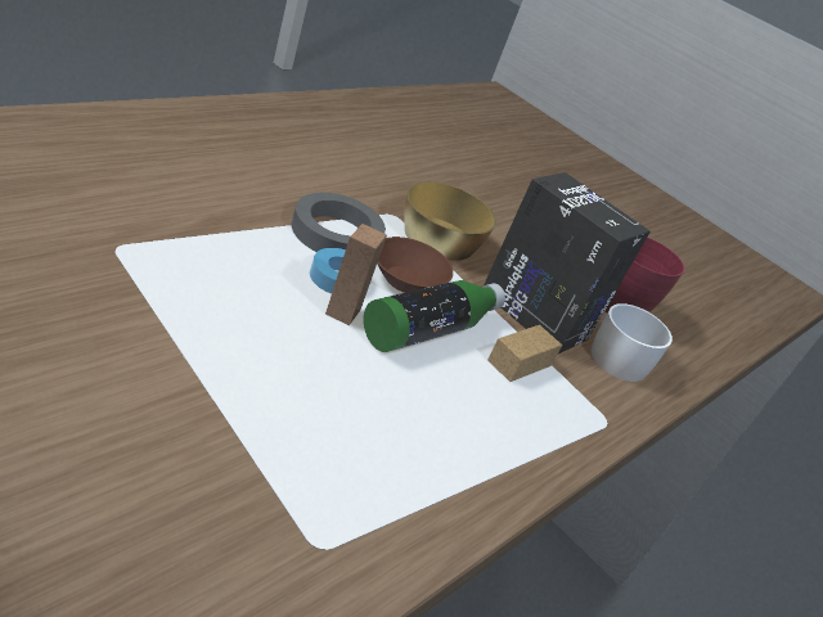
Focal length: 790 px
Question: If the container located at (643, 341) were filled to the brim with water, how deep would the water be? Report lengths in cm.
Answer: 5 cm.

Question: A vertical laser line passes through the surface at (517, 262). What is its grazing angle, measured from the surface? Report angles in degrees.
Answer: 0°.

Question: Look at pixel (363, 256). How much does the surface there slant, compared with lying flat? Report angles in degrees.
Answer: 90°.

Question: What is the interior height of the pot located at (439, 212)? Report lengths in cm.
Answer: 5 cm.

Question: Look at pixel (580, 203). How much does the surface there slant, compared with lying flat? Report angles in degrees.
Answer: 1°.

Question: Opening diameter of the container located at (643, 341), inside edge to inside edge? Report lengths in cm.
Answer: 7 cm.

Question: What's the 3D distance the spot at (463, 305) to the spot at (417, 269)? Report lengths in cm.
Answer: 13 cm.

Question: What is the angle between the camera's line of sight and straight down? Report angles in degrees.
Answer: 56°.

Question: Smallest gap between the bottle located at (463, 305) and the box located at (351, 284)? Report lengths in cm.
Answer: 1 cm.

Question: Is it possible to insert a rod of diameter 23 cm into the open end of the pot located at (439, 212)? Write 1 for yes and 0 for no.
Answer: 0

